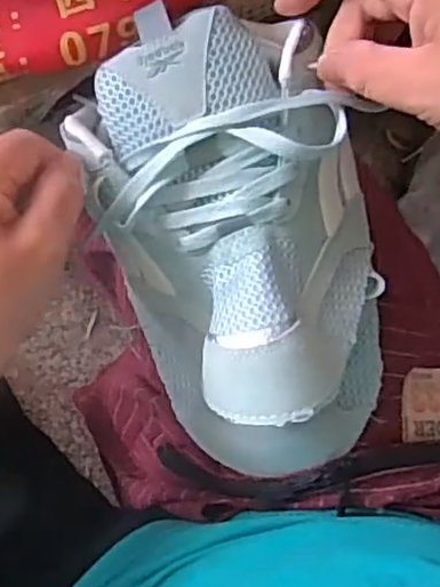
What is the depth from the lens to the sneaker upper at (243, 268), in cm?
35.2
